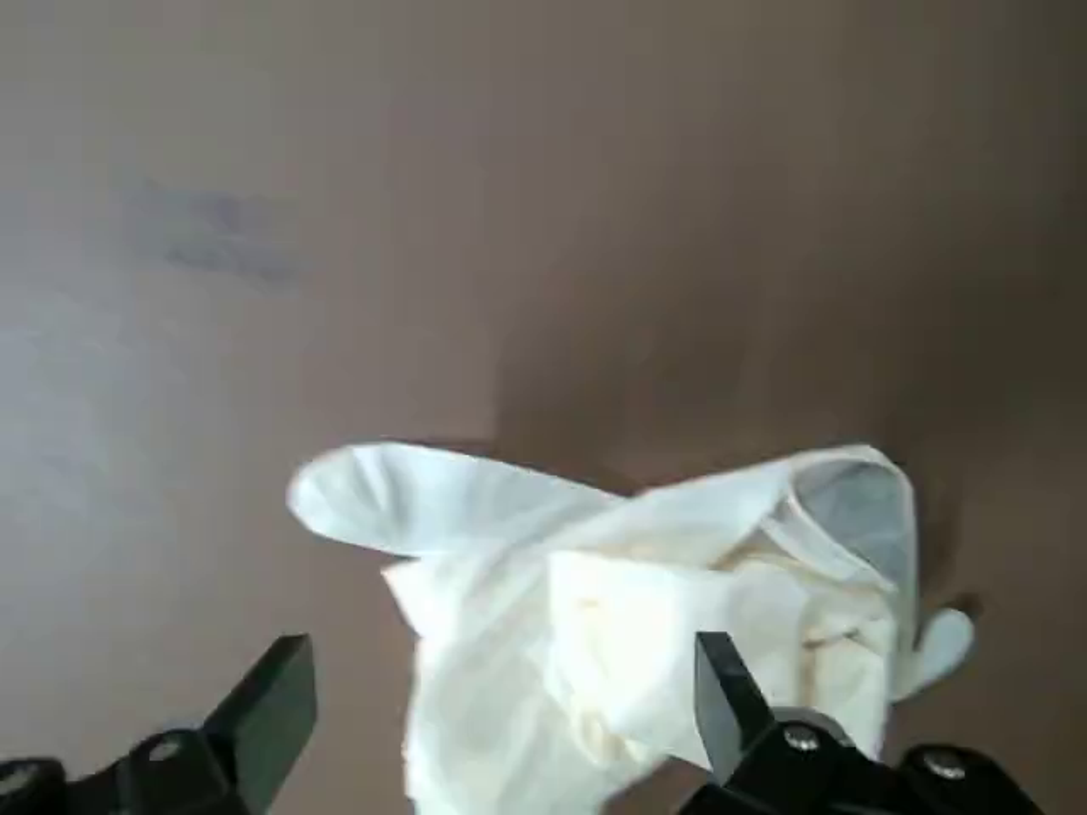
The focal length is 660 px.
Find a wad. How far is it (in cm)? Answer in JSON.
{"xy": [646, 595], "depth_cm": 17.0}
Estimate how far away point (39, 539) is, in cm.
18.0
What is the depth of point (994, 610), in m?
0.20
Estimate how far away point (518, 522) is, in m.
0.18
